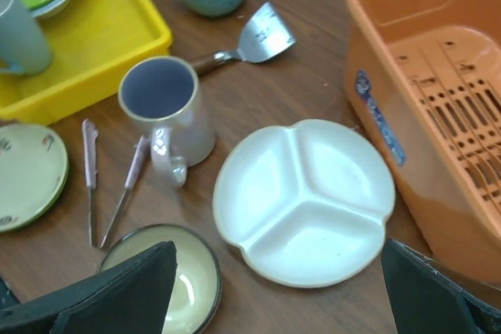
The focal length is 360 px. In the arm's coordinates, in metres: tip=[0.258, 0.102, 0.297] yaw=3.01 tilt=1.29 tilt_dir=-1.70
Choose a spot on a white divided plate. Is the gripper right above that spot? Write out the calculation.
White divided plate: pixel (303, 194)
Where the gripper would land: (285, 320)
Gap right in the picture ≈ 0.024 m
Gap up in the picture ≈ 0.138 m
Picture right, in the arm's axes = (cos(yaw), sin(yaw)) = (cos(3.01), sin(3.01)) = (-0.991, 0.131)
Picture up, in the arm's axes = (-sin(yaw), cos(yaw)) = (-0.131, -0.991)
Move = gap right × picture right + gap up × picture up = 0.024 × (-0.991, 0.131) + 0.138 × (-0.131, -0.991) = (-0.042, -0.134) m
Goal = tip + move = (0.258, 0.102) + (-0.042, -0.134) = (0.216, -0.032) m
Distance to move = √((-0.042)² + (-0.134)²) = 0.140 m
Lined up (within 0.02 m)? 0.140 ≥ 0.02, so no
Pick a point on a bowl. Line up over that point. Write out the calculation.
Bowl: pixel (196, 296)
Where the gripper would land: (285, 320)
Gap right in the picture ≈ -0.100 m
Gap up in the picture ≈ 0.025 m
Picture right, in the arm's axes = (cos(yaw), sin(yaw)) = (cos(3.01), sin(3.01)) = (-0.991, 0.131)
Picture up, in the arm's axes = (-sin(yaw), cos(yaw)) = (-0.131, -0.991)
Move = gap right × picture right + gap up × picture up = -0.100 × (-0.991, 0.131) + 0.025 × (-0.131, -0.991) = (0.096, -0.038) m
Goal = tip + move = (0.258, 0.102) + (0.096, -0.038) = (0.354, 0.064) m
Distance to move = √(0.096² + (-0.038)²) = 0.103 m
Lined up before the move (within 0.02 m)? 0.103 ≥ 0.02, so no
